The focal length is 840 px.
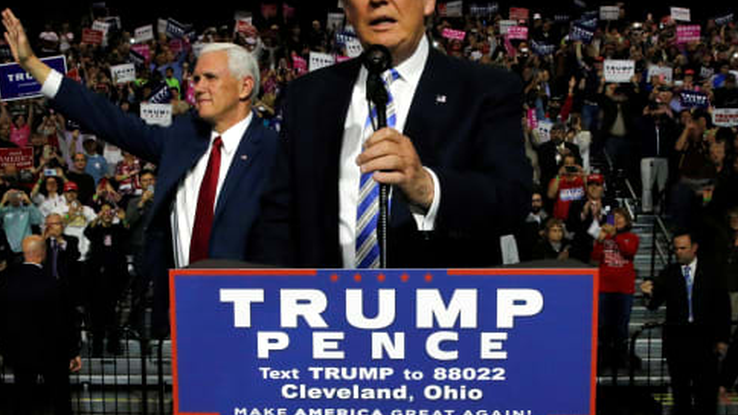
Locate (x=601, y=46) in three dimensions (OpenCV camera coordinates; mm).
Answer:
(5187, -3591, 18756)

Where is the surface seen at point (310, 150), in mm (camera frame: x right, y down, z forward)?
(-164, -160, 2339)

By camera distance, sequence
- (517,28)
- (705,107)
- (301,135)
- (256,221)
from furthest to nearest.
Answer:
1. (517,28)
2. (705,107)
3. (256,221)
4. (301,135)

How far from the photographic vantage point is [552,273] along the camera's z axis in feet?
5.88

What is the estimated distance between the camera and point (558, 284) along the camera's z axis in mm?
1803

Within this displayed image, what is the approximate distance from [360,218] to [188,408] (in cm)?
67

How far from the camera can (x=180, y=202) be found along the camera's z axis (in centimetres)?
404

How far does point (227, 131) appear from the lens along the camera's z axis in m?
4.03

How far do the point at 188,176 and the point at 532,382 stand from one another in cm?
260

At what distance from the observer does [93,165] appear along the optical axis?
12.7m

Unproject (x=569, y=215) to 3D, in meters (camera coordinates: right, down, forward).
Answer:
(2.63, 0.11, 11.07)

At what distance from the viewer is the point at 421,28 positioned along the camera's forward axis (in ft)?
7.59

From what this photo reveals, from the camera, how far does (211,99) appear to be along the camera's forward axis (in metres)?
3.93

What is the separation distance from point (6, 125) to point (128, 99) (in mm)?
2380

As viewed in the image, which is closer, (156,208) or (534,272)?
(534,272)

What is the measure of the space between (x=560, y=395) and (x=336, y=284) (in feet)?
1.78

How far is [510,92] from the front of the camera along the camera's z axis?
7.70 ft

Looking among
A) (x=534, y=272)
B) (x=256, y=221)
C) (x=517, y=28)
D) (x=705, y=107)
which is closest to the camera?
(x=534, y=272)

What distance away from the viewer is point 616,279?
9.72 metres

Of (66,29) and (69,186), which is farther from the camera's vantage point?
(66,29)

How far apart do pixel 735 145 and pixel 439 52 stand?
38.0 ft

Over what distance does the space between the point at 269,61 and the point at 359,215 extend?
16553 mm

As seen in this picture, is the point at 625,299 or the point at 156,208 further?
the point at 625,299
